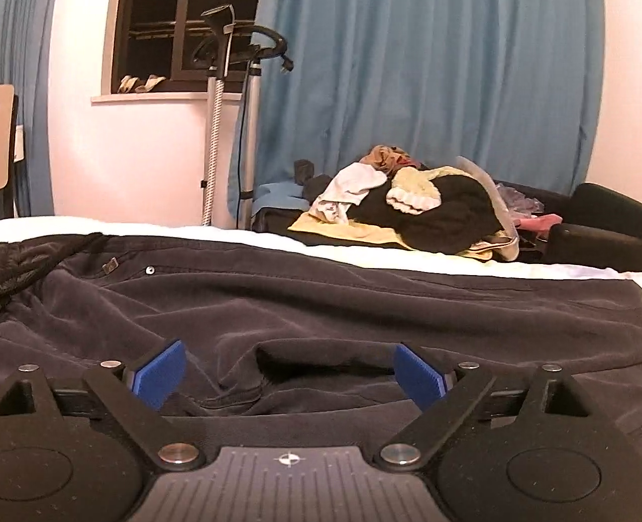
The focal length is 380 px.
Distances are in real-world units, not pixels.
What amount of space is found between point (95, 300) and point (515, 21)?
1.809m

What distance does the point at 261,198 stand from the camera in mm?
1315

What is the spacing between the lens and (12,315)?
24.8 centimetres

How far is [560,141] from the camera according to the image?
1491mm

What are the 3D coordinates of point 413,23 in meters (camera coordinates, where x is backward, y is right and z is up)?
(-1.266, 0.393, 0.946)

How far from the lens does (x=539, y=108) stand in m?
1.422

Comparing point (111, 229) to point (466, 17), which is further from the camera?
point (466, 17)

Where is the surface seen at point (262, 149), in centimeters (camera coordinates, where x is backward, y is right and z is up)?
(-142.2, -22.6, 43.8)

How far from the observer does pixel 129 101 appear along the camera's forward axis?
1354mm

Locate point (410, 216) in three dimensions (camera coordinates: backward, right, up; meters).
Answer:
(-1.091, 0.267, 0.129)

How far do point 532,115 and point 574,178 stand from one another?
0.423 metres

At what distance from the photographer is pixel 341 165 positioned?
1.485 meters

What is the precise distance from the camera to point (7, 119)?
79.2cm

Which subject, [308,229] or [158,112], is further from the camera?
[158,112]

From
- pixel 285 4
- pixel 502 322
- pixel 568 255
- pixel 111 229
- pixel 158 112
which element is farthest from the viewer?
pixel 158 112

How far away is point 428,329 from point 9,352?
0.361 metres

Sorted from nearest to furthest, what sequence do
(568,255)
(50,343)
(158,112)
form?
(50,343) → (568,255) → (158,112)

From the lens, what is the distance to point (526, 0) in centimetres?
119.8

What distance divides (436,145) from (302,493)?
63.25 inches

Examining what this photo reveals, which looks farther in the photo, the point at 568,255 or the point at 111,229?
the point at 568,255

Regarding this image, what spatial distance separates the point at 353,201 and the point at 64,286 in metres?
0.956

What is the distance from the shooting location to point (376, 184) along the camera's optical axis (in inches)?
47.04

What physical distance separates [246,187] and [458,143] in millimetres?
914
